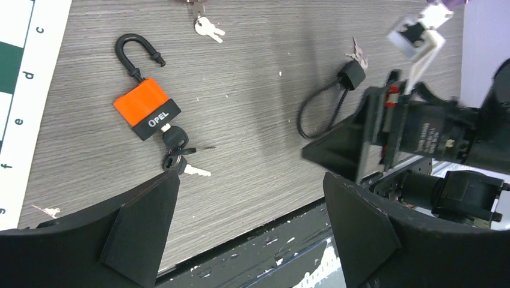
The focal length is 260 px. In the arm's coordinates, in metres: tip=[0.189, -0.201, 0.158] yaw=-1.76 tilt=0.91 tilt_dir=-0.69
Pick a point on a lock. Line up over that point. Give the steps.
Lock: pixel (145, 107)
Where the gripper would land: (183, 151)
Offset right in the picture ≈ -0.034 m
Offset up in the picture ≈ 0.042 m
Picture right, in the arm's axes = (cos(yaw), sin(yaw)) = (cos(-1.76), sin(-1.76)) = (-0.188, -0.982)
Picture up, in the arm's axes = (-sin(yaw), cos(yaw)) = (0.982, -0.188)
Move = offset right × picture right + offset up × picture up = -0.034 × (-0.188, -0.982) + 0.042 × (0.982, -0.188) = (0.048, 0.025) m
Goal = tip + move = (0.189, -0.201) + (0.048, 0.025) = (0.237, -0.176) m
Distance to move = √(0.048² + 0.025²) = 0.054 m
Lined up to begin with (within 0.02 m)? 0.054 ≥ 0.02, so no
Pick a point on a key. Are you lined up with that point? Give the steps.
Key: pixel (206, 28)
Where the gripper would land: (183, 151)
Offset right in the picture ≈ 0.032 m
Offset up in the picture ≈ 0.127 m
Picture right, in the arm's axes = (cos(yaw), sin(yaw)) = (cos(-1.76), sin(-1.76)) = (-0.188, -0.982)
Picture up, in the arm's axes = (-sin(yaw), cos(yaw)) = (0.982, -0.188)
Move = offset right × picture right + offset up × picture up = 0.032 × (-0.188, -0.982) + 0.127 × (0.982, -0.188) = (0.119, -0.055) m
Goal = tip + move = (0.189, -0.201) + (0.119, -0.055) = (0.308, -0.256) m
Distance to move = √(0.119² + (-0.055)²) = 0.131 m
Lined up (within 0.02 m)? 0.131 ≥ 0.02, so no
